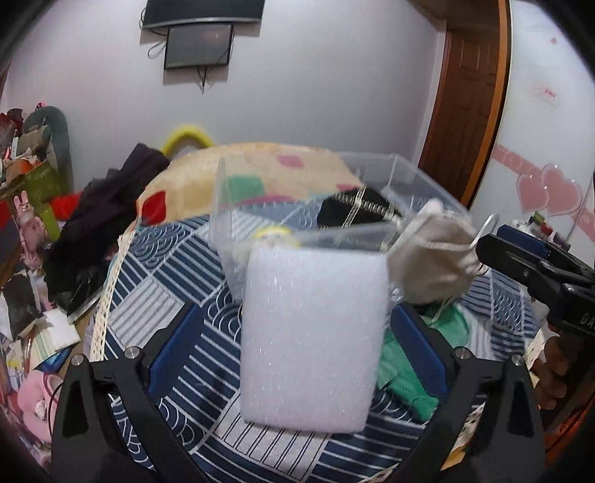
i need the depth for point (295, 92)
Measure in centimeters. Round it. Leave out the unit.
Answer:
131
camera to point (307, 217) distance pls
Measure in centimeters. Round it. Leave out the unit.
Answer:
29
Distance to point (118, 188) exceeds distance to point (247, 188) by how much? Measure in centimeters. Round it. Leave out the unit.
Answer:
26
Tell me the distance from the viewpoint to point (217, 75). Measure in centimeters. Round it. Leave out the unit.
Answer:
106
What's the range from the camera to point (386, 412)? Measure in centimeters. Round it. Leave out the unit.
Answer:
12
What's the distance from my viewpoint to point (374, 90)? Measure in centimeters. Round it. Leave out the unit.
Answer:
147
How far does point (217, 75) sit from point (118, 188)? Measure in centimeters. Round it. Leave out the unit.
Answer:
99
